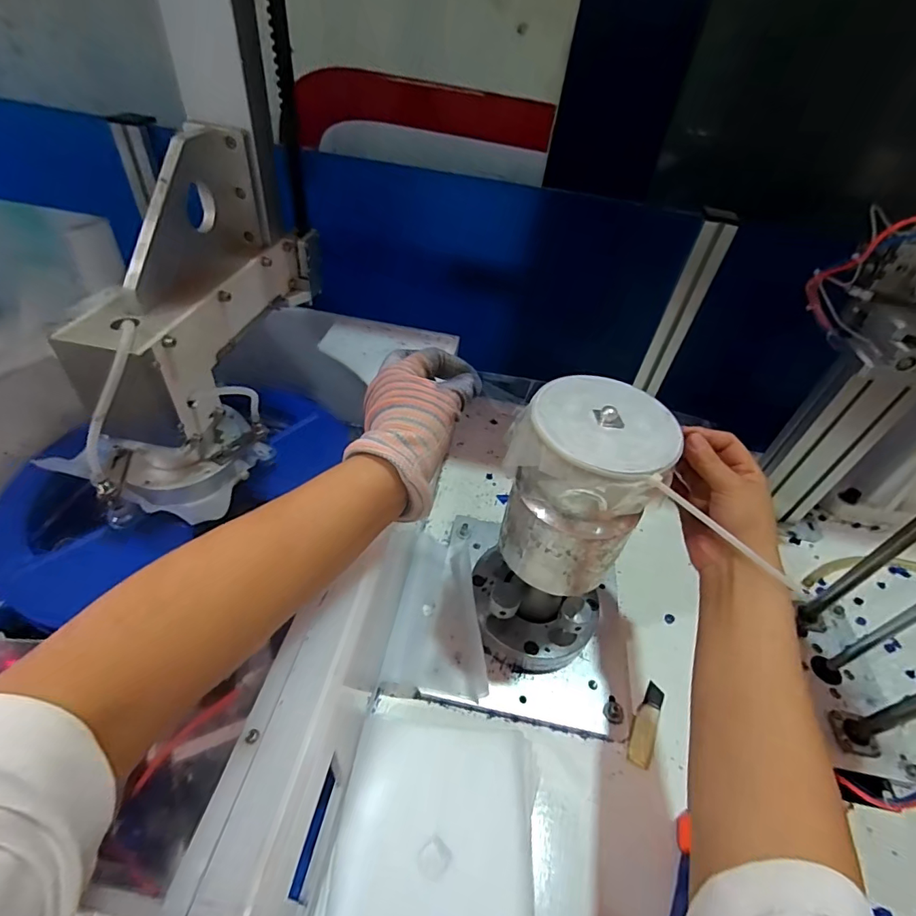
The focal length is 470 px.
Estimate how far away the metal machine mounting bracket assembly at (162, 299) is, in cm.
42.6
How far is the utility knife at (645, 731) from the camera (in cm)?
46.7
